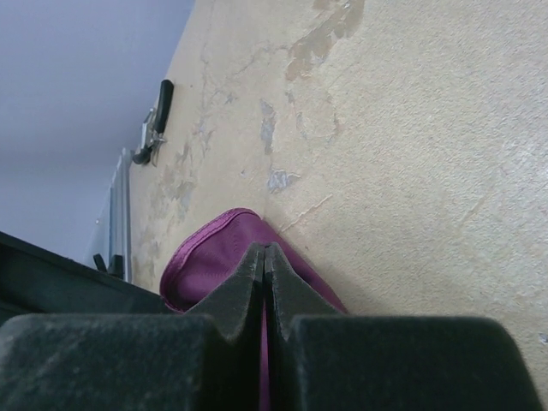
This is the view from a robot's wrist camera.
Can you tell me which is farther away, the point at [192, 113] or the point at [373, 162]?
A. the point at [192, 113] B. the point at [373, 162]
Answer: A
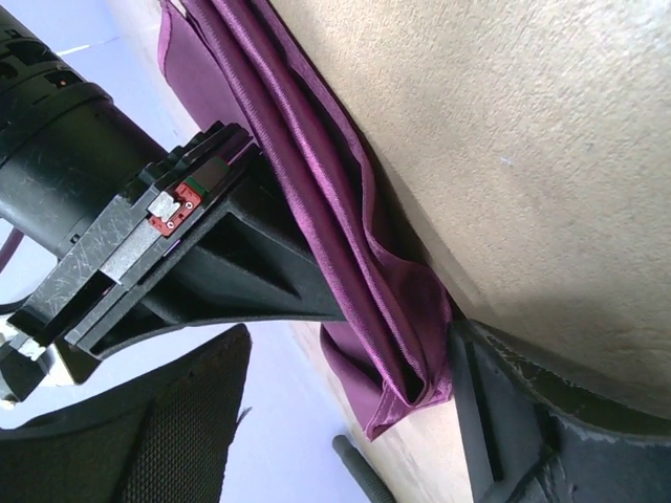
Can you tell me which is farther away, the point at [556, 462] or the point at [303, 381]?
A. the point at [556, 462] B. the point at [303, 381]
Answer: B
